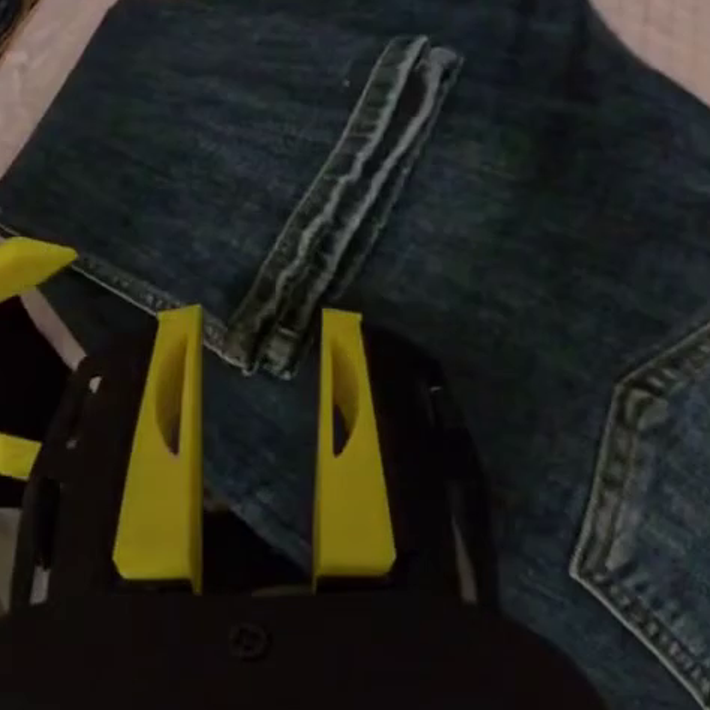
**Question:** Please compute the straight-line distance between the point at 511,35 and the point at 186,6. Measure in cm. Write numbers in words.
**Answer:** thirty-four centimetres

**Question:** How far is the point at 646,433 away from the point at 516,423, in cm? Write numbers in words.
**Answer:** seven centimetres

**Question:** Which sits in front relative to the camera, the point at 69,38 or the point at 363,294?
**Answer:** the point at 363,294

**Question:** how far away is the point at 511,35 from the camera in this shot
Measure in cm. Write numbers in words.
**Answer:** twenty-three centimetres

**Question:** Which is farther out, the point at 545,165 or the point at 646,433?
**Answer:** the point at 545,165

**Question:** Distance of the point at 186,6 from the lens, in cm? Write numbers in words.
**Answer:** thirty-three centimetres

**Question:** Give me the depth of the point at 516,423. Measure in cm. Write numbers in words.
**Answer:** twenty-two centimetres

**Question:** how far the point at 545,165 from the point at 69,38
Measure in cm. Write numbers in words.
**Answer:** seventy-one centimetres

